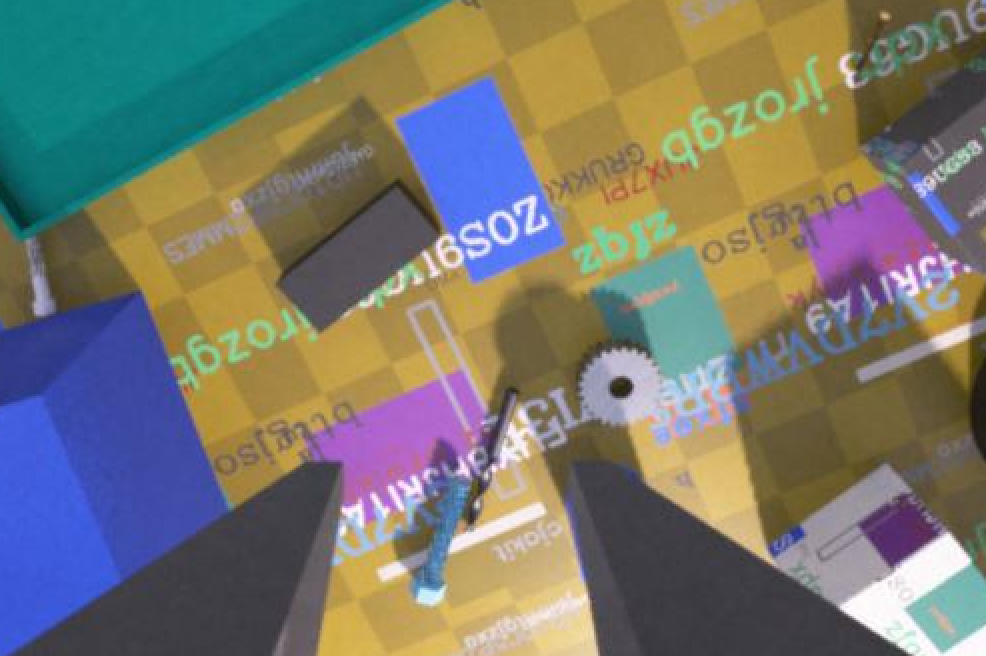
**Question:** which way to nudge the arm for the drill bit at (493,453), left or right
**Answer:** right

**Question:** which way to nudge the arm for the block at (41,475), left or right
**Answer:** left

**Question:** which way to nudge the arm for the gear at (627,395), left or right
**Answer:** right

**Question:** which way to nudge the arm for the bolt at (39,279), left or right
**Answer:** left

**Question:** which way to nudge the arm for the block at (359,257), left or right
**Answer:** left

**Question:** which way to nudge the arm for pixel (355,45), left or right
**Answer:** left

